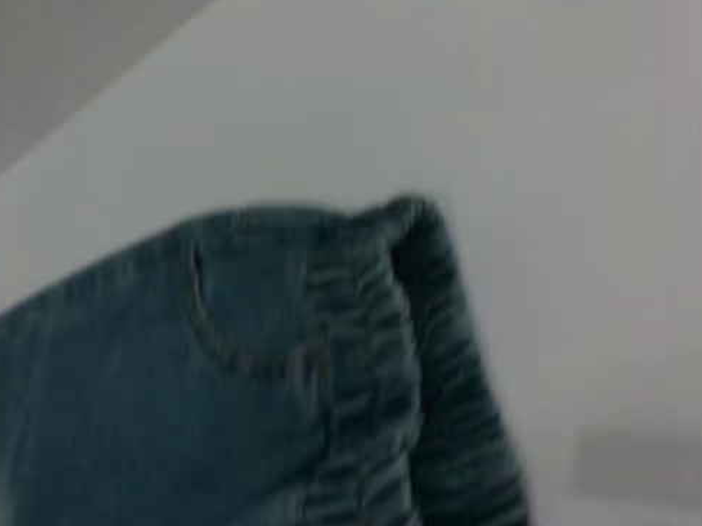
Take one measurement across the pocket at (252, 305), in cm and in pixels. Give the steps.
True size ≈ 5.8 cm
Edges: (250, 379), (255, 250)
Size in the image = √((255 - 250)² + (379 - 250)²) = 129 px
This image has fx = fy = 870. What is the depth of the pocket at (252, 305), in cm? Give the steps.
Depth = focal length × true size / size in the image = 870 × 5.8 / 129 = 39.1 cm
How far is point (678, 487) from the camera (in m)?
0.270
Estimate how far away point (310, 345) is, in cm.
36.1
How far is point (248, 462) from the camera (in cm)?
36.4
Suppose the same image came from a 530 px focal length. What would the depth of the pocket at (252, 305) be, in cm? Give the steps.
Depth = focal length × true size / size in the image = 530 × 5.8 / 129 = 23.8 cm
